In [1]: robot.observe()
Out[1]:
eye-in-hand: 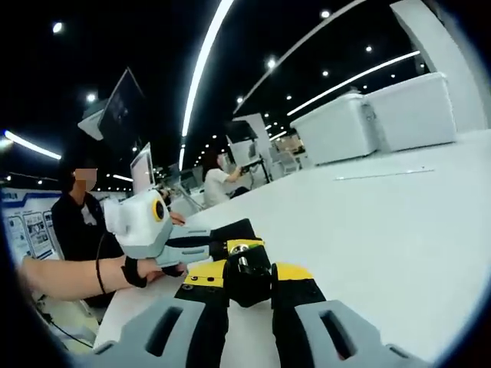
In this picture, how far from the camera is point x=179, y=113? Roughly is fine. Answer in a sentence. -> The camera is 347 cm from point x=179, y=113.
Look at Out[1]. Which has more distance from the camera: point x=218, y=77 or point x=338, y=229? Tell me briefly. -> Point x=218, y=77.
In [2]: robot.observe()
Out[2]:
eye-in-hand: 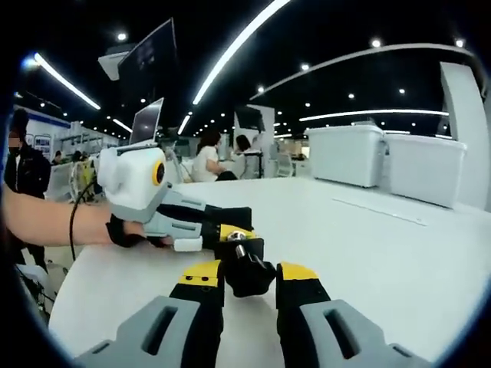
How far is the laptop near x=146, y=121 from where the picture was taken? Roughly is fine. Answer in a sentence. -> That's 70 cm.
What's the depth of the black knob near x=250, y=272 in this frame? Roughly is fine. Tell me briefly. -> 9 cm or so.
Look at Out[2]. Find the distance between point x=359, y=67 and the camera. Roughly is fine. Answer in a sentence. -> I'd say 221 cm.
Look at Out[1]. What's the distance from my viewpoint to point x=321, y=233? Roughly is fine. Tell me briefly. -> About 20 cm from the camera.
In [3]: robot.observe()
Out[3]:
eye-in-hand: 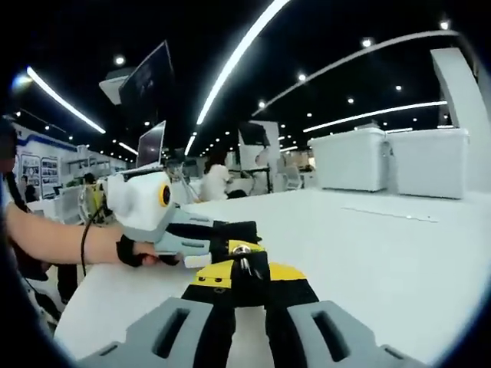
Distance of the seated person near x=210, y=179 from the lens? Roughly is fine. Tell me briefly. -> 174 cm from the camera.
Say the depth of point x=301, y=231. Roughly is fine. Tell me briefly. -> Close to 30 cm.
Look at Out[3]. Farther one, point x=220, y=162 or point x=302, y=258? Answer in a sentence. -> Point x=220, y=162 is deeper.
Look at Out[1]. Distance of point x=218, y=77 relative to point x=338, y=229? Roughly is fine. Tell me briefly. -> 370 cm
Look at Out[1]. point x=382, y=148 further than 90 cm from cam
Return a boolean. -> false
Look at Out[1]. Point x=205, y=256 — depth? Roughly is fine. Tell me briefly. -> 17 cm or so.
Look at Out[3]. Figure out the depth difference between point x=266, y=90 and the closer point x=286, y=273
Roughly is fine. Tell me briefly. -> 327 cm more distance.
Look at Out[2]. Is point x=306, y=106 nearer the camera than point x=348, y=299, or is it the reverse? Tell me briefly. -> Point x=348, y=299.
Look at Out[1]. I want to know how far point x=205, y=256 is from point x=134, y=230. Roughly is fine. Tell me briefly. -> Roughly 9 cm.
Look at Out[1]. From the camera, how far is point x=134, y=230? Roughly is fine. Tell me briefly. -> 14 cm, roughly.
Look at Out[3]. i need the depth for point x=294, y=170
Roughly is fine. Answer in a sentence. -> The depth is 301 cm.
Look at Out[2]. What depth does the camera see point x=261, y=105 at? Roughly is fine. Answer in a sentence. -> It's about 482 cm away.
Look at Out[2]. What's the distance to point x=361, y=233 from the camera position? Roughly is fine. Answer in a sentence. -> I'd say 22 cm.
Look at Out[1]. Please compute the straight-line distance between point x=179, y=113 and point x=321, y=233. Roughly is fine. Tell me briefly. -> approx 422 cm
